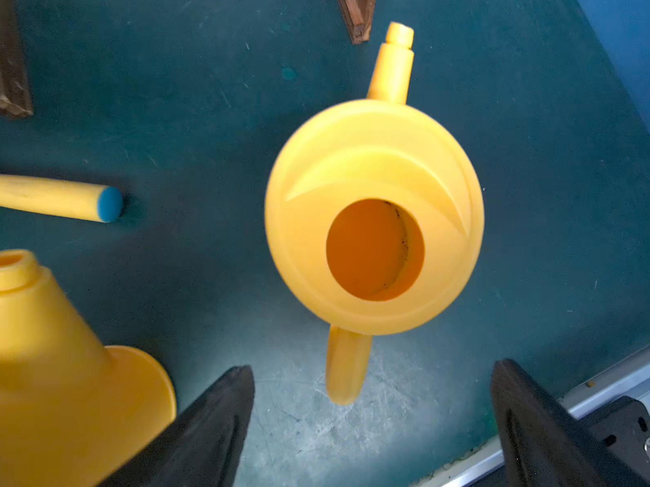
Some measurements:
[request] where's the yellow handle near column 38, row 195 from the tool tip, lateral vertical and depth
(Unit: centimetres)
[reply] Left by 22.9 centimeters, up by 2.3 centimeters, forward by 11.9 centimeters
